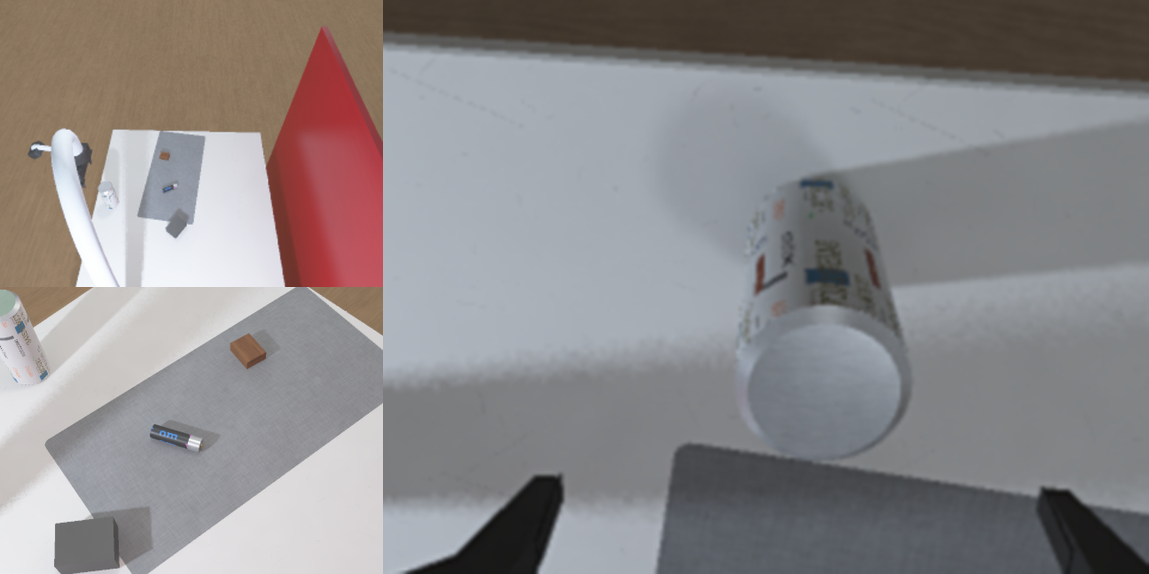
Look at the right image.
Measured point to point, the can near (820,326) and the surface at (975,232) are 15 centimetres apart.
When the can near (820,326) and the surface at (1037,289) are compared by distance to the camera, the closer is the can near (820,326).
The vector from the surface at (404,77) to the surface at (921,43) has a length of 94 centimetres.
